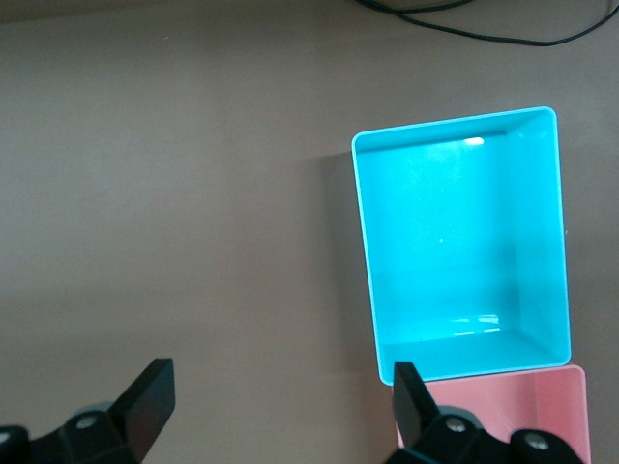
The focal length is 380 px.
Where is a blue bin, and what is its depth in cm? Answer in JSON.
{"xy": [458, 193], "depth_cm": 54.5}
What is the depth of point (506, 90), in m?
0.53
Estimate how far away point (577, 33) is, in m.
0.52
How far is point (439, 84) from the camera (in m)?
0.53
